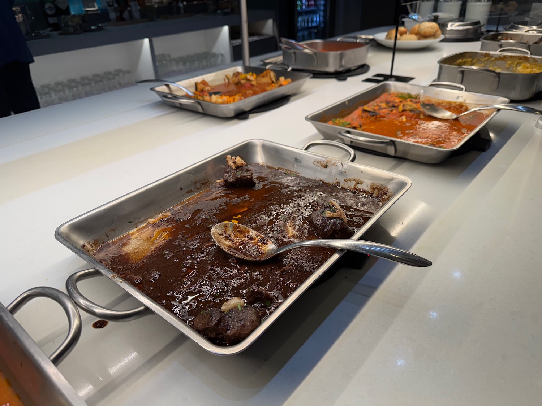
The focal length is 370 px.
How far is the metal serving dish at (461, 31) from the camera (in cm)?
259.0
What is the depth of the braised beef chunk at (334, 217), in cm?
69.7
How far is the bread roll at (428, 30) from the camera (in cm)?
224.2
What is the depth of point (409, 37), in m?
2.281
